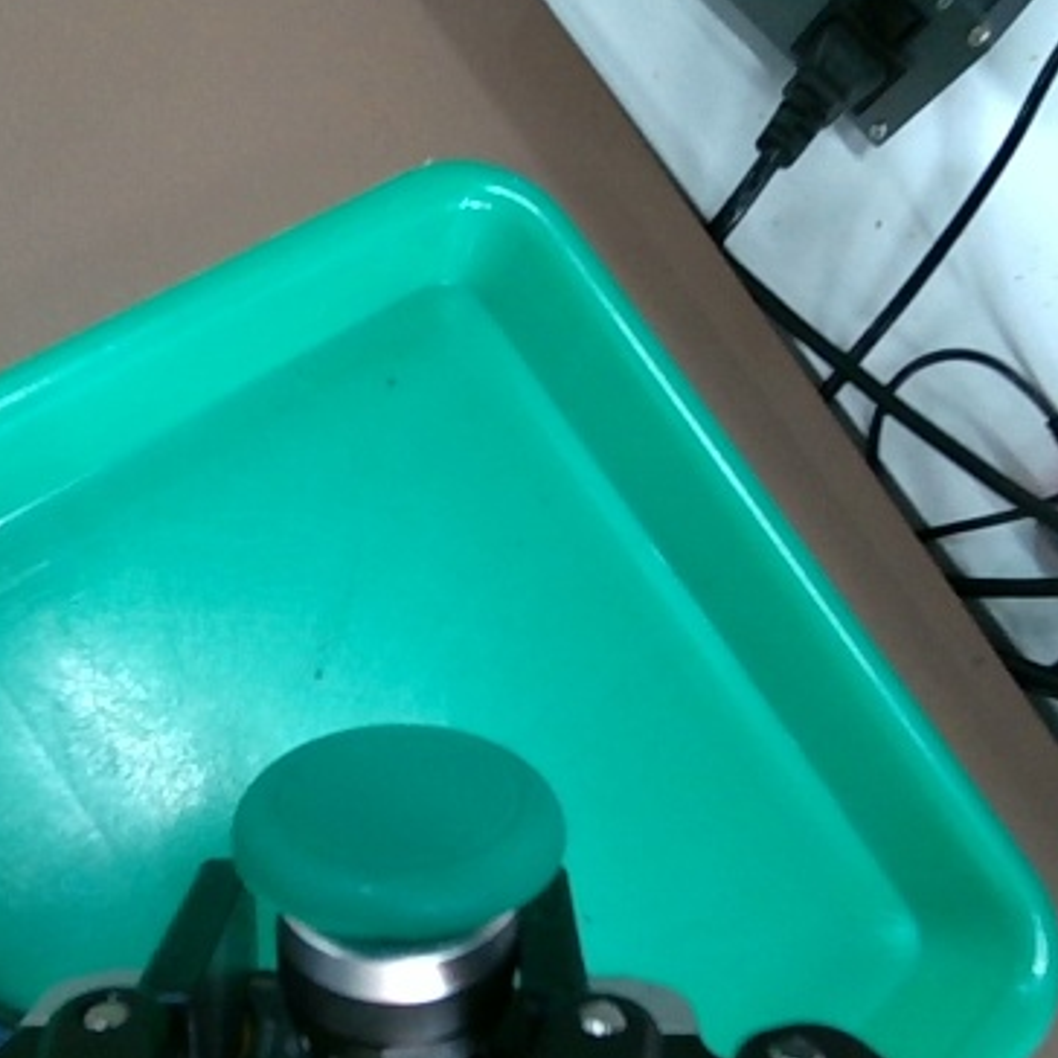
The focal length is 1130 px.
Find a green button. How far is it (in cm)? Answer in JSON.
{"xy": [393, 832], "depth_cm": 12.6}
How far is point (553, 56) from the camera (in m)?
0.323
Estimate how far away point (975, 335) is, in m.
0.349
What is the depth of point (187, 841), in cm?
23.8
